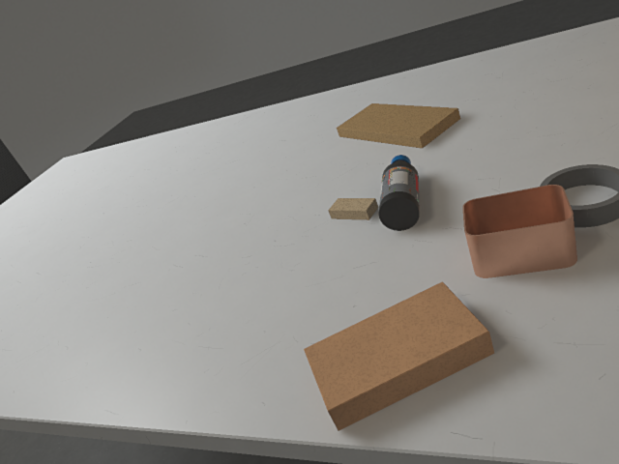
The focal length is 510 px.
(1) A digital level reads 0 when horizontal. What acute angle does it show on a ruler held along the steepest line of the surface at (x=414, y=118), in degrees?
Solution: 0
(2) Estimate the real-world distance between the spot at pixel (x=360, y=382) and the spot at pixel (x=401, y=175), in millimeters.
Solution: 322
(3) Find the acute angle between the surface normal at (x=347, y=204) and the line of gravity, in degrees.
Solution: 0
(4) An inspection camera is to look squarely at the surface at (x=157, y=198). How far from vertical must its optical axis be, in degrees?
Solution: 0
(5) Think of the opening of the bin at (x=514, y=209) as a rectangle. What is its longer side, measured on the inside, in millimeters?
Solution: 99
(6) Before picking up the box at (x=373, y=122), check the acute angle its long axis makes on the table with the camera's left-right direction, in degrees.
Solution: 51
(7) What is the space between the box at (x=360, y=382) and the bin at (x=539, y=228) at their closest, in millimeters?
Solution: 46
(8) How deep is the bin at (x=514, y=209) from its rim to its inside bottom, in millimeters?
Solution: 55
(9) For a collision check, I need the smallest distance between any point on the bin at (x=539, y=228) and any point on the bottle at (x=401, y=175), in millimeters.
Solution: 79
